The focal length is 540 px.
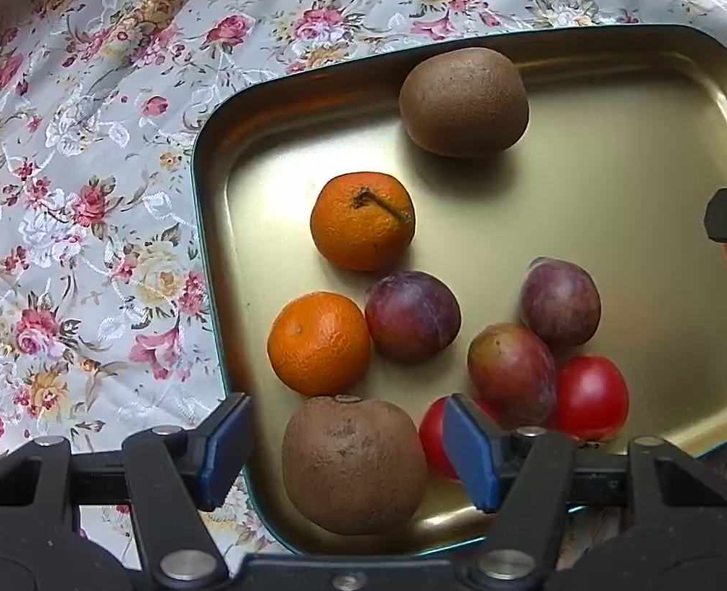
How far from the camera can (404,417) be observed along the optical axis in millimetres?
192

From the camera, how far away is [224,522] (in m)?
0.212

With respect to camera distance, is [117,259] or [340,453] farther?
[117,259]

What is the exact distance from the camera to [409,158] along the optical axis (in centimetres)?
25.1

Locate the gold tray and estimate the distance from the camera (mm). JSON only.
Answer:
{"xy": [635, 212], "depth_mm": 244}

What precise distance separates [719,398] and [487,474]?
0.193 meters

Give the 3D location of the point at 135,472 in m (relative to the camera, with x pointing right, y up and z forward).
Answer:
(-0.038, -0.030, 0.082)

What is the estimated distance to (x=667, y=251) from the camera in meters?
0.238

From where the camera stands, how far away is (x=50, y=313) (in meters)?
0.233

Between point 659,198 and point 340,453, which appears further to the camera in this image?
point 659,198

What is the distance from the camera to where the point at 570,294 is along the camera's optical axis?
204 mm

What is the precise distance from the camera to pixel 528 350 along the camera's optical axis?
0.198 m

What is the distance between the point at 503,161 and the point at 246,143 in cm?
12.5

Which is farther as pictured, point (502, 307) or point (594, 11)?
point (594, 11)

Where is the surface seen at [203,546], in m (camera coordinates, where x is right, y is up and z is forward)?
(-0.021, -0.034, 0.064)

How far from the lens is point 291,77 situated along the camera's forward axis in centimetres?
22.8

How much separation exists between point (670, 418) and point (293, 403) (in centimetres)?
17.3

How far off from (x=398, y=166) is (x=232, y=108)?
0.270 feet
